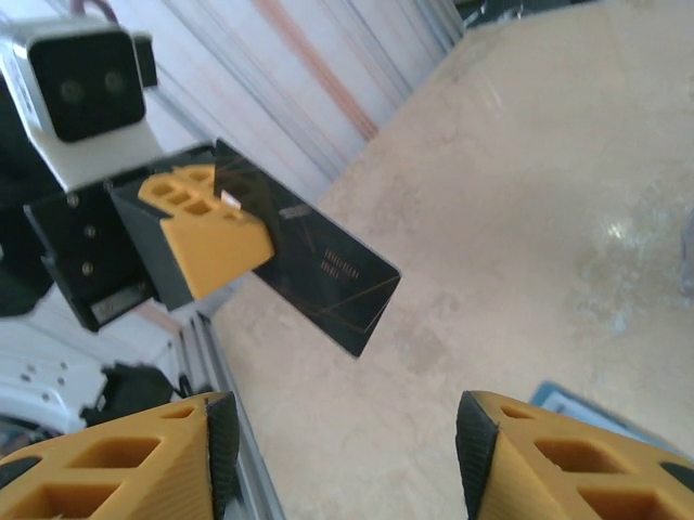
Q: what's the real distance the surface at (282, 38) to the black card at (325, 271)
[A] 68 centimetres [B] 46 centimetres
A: A
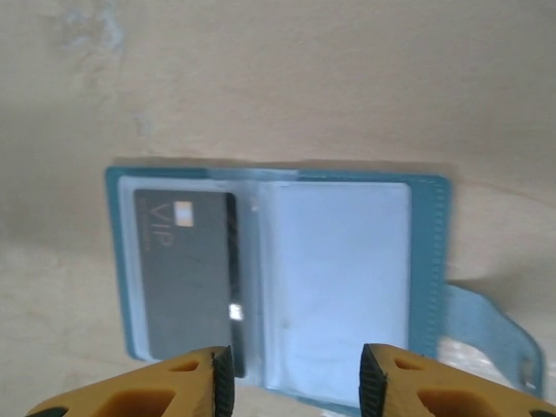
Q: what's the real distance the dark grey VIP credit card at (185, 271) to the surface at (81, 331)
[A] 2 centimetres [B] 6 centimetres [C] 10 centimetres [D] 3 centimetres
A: C
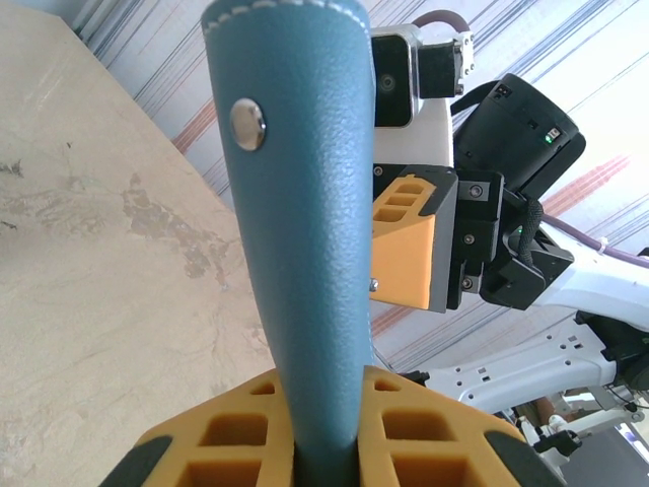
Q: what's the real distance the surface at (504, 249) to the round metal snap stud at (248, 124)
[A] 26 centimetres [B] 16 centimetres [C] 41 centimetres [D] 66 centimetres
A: A
